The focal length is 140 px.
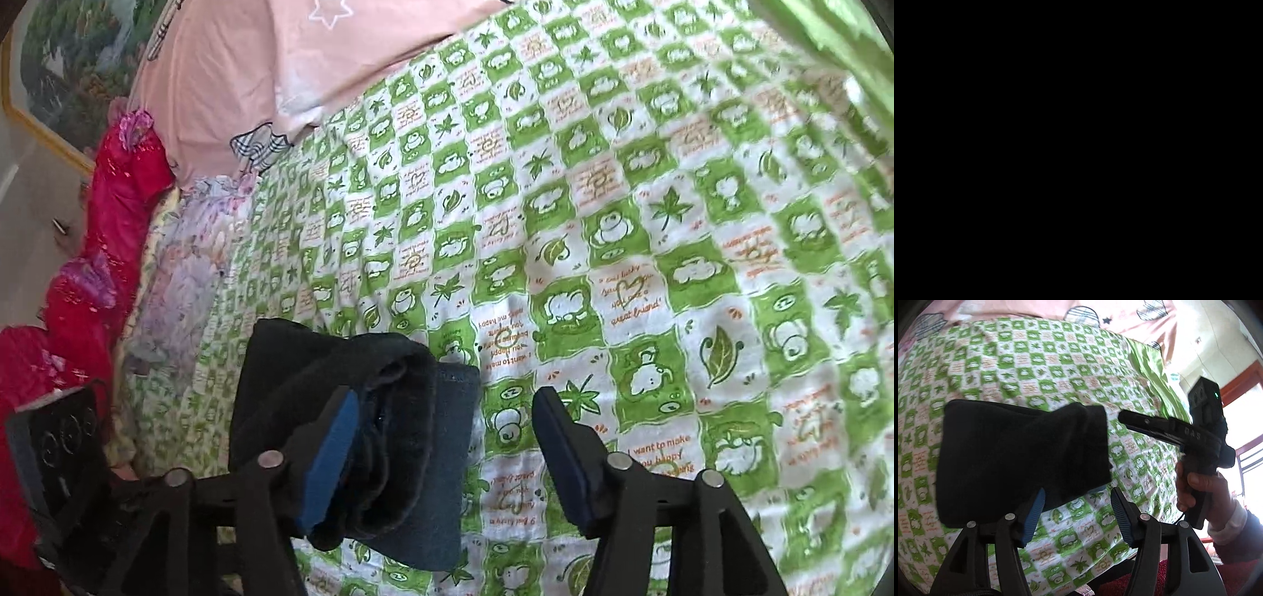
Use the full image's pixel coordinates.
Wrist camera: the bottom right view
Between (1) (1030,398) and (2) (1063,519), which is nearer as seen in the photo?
(2) (1063,519)

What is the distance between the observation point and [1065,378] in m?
0.307

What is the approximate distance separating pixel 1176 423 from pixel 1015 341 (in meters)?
0.388

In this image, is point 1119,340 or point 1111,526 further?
point 1119,340

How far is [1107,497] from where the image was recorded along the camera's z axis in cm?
24.2

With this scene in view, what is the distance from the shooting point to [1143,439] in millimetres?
323

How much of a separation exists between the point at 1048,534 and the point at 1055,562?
50 mm

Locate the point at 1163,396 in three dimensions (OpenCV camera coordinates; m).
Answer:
(0.356, -0.232, 0.467)

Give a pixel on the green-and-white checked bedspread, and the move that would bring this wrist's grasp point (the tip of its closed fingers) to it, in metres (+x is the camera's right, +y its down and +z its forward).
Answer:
(1039, 368), offset (-0.088, -0.235, 0.150)

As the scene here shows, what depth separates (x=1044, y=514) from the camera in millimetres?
191

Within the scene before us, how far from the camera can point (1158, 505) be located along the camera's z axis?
26.9 cm

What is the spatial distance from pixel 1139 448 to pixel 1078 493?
19.6 cm

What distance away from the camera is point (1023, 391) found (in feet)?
0.790

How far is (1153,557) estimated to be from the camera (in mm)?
43

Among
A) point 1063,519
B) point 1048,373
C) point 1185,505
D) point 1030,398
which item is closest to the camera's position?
point 1185,505

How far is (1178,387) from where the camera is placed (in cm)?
116.8

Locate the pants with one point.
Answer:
(1021,454)

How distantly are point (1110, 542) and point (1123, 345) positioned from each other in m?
0.652

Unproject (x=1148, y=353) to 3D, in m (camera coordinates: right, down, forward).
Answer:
(0.359, -0.502, 0.507)
